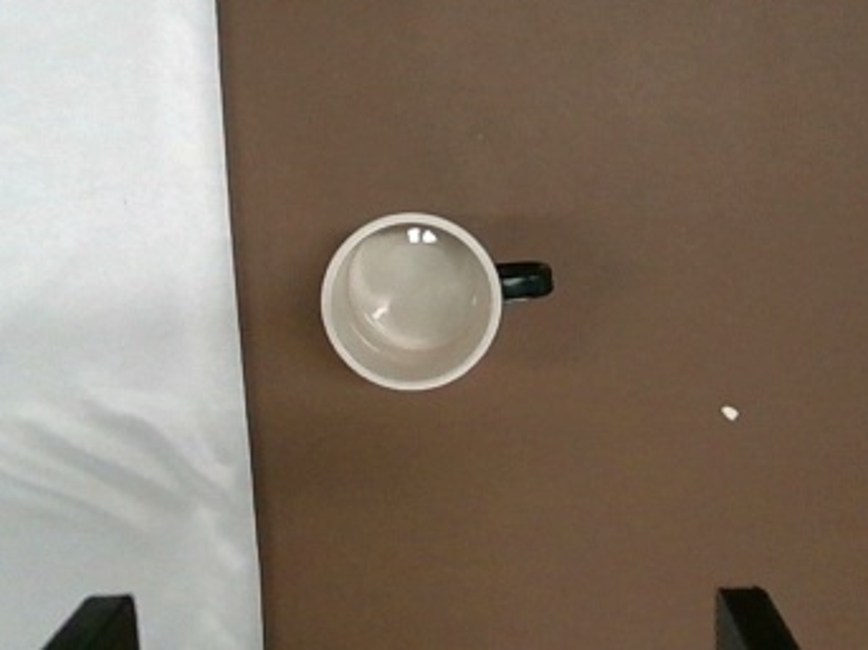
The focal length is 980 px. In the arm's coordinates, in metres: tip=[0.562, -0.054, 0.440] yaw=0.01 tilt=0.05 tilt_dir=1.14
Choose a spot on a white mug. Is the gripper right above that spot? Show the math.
White mug: pixel (408, 304)
Spot straight below the gripper: (455, 294)
Error right in the picture: about -0.029 m
Error up in the picture: about -0.006 m
Picture right, in the arm's axes = (cos(yaw), sin(yaw)) = (cos(0.01), sin(0.01)) = (1.000, 0.010)
Picture up, in the arm's axes = (-sin(yaw), cos(yaw)) = (-0.010, 1.000)
Move = error right * picture right + error up * picture up = -0.029 * (1.000, 0.010) + (-0.006) * (-0.010, 1.000) = (-0.029, -0.006) m
New position = tip + move = (0.562, -0.054) + (-0.029, -0.006) = (0.533, -0.060) m
Distance to move = sqrt((-0.029)^2 + (-0.006)^2) = 0.030 m
Lined up (within 0.02 m)? 0.030 >= 0.02, so no
